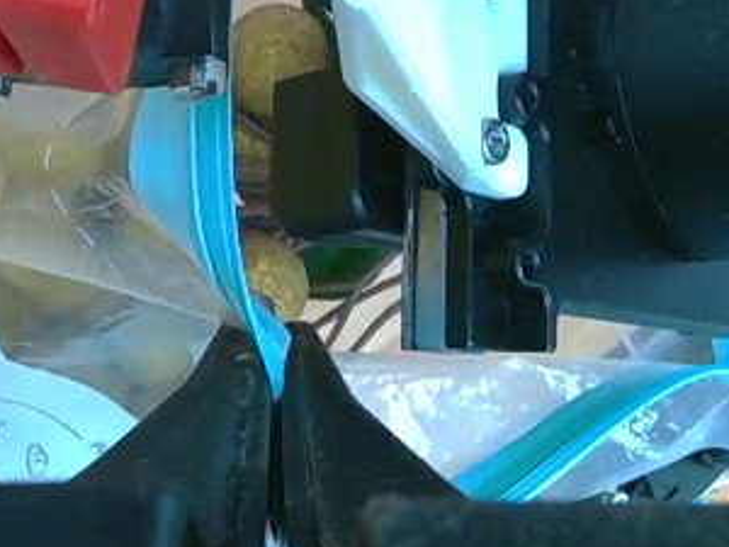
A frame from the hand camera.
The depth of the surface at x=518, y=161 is 4.5 inches.
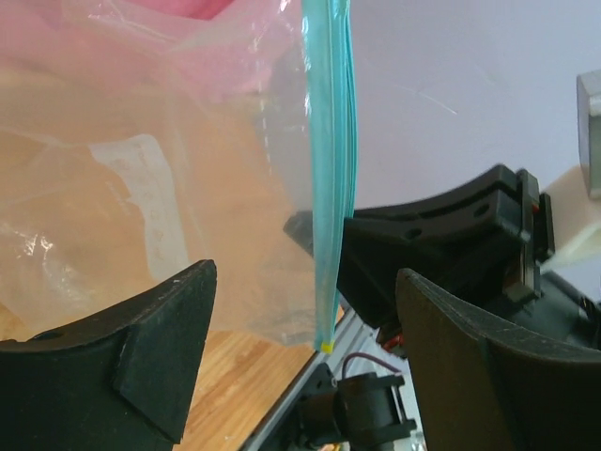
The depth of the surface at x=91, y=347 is 2.6 inches.
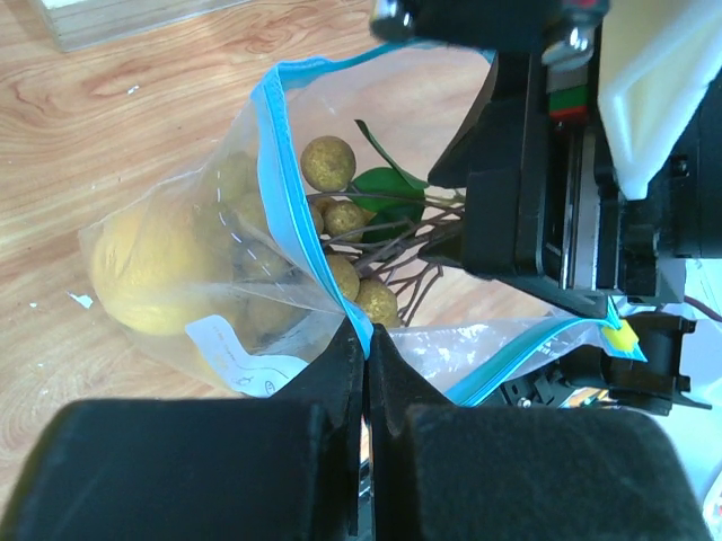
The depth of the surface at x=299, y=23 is 15.4 inches.
